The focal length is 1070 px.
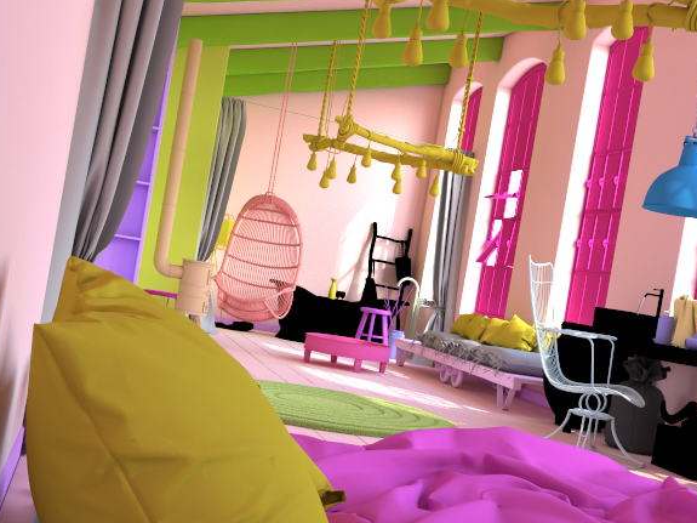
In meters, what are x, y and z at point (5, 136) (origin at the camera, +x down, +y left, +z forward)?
(-0.21, 0.58, 1.85)

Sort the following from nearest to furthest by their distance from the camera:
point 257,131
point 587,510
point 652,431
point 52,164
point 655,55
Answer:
point 587,510, point 52,164, point 652,431, point 655,55, point 257,131

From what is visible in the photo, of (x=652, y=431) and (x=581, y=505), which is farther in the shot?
(x=652, y=431)

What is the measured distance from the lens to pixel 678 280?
8314 millimetres

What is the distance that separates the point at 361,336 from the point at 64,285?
1180 centimetres

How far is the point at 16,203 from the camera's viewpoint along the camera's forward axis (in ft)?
7.49

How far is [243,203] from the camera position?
1473 centimetres

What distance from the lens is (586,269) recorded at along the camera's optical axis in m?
10.3

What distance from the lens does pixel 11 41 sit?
1712mm

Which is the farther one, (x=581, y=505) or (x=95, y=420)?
(x=581, y=505)

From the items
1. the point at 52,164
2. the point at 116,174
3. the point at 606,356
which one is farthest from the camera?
the point at 606,356

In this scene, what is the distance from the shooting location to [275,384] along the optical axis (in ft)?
25.3

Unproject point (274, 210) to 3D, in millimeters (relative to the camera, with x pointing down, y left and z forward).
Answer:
(-526, 765, 11212)

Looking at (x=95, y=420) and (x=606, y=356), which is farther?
(x=606, y=356)

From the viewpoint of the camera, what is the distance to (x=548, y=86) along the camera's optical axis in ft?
37.8

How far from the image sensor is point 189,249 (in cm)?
1135

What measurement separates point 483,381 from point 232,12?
475cm

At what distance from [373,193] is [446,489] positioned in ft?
41.2

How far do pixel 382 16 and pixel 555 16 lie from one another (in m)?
0.88

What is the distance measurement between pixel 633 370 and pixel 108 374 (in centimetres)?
675

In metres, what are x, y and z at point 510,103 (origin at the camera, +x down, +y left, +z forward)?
(-1.92, -1.98, 13.15)

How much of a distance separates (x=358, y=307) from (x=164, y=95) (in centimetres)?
529

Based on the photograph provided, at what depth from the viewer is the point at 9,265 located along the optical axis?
2351 millimetres
